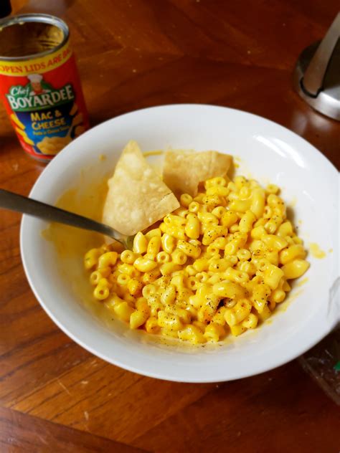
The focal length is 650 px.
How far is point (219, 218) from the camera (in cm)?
49.7
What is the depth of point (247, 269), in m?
0.465
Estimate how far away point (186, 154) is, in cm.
52.6
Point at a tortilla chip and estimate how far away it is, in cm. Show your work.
Pixel: (135, 194)
Edge pixels: (135, 142), (135, 232)
Apparent span = 232 − 142 = 90 px
True span ≈ 7.0 cm
Distance = focal length × true span / apparent span = 650 × 7.0 / 90 = 50.6 cm
